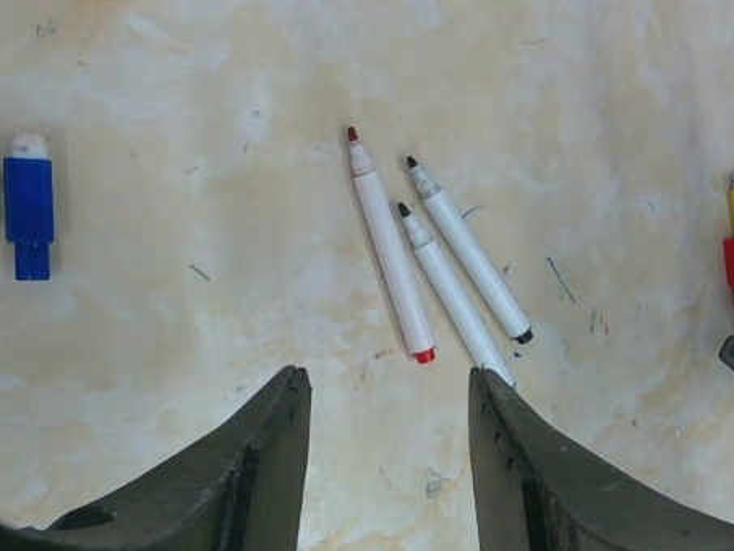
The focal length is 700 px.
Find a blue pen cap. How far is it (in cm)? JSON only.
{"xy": [29, 219], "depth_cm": 18.8}
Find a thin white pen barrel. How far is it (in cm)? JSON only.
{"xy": [392, 255], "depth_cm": 25.1}
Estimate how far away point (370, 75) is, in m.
0.25
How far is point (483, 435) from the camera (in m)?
0.12
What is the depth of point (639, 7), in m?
0.32
